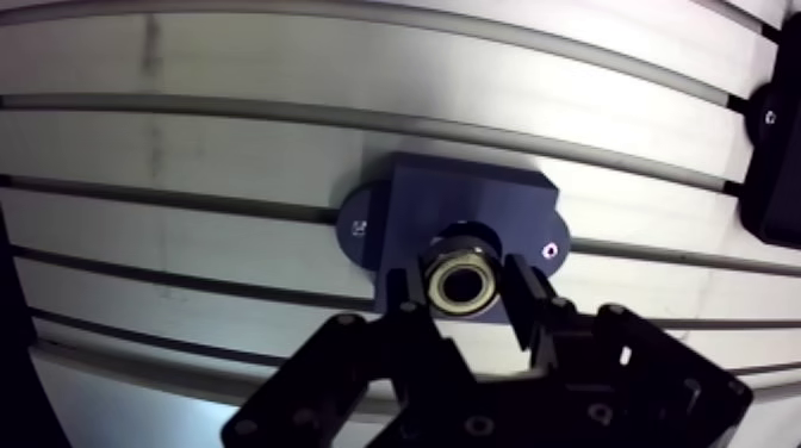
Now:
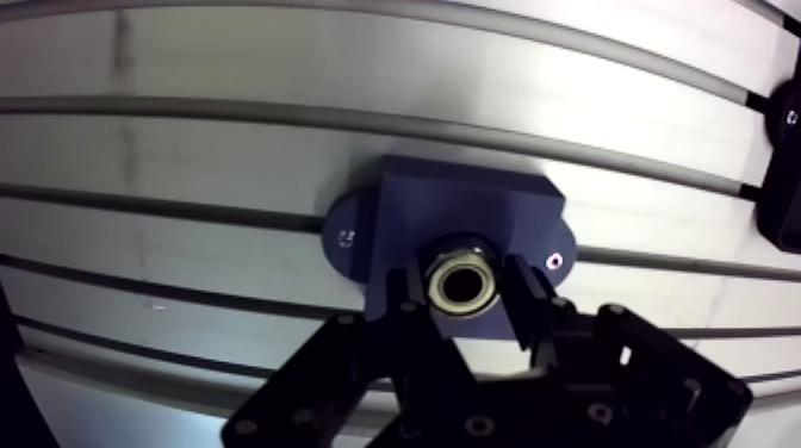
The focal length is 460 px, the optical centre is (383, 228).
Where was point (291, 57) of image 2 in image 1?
[311, 61]
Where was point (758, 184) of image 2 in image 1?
[740, 180]
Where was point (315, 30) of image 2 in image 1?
[333, 37]
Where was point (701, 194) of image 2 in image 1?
[686, 190]
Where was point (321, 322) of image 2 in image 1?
[332, 310]
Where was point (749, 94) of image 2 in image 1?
[729, 97]
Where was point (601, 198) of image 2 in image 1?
[592, 193]
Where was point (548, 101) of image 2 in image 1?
[543, 104]
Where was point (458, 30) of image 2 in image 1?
[462, 39]
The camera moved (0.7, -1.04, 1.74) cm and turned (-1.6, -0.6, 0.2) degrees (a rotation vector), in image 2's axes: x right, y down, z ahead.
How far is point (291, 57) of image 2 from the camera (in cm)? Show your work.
Same point in image 1: (311, 61)
Lens distortion: too large to triangulate
Estimated depth ≈ 17.3 cm
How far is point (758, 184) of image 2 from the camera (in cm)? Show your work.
Same point in image 1: (740, 180)
Lens distortion: too large to triangulate
Estimated depth ≈ 19.5 cm
